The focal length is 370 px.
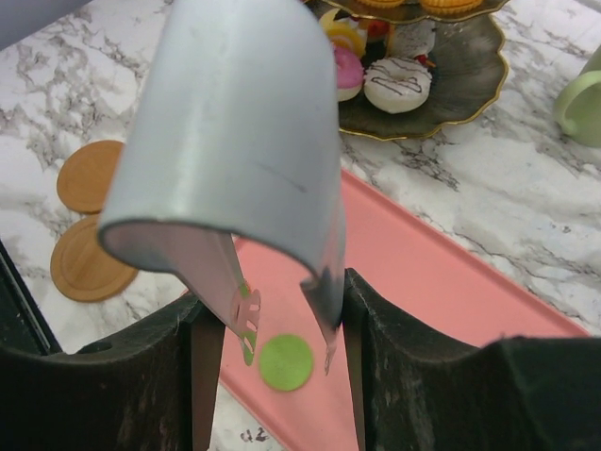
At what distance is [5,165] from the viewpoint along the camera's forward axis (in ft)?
1.365

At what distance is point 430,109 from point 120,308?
1.199ft

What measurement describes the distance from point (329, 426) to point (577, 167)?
1.134 ft

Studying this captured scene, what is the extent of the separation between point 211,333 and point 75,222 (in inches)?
13.21

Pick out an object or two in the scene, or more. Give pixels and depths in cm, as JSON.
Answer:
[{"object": "green cookie", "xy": [285, 363], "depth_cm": 30.3}, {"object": "pink tray", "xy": [452, 282], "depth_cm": 32.5}]

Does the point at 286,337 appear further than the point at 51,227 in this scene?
No

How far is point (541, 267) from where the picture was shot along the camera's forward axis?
1.077 ft

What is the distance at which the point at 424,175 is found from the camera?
37.5 centimetres

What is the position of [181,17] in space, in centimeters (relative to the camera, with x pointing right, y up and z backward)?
(-2.7, 4.7, -8.3)

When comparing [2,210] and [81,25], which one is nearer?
[2,210]

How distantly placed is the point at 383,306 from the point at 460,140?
342 mm

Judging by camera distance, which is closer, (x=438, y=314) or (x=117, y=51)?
(x=438, y=314)

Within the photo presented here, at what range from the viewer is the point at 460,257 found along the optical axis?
332 millimetres

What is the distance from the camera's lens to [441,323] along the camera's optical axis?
31.2cm

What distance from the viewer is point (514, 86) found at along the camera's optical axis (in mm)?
416

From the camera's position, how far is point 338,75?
0.384 meters

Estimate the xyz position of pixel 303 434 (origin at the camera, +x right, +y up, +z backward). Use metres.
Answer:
(0.002, -0.163, -0.284)

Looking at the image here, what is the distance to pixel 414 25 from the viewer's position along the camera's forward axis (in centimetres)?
38.2
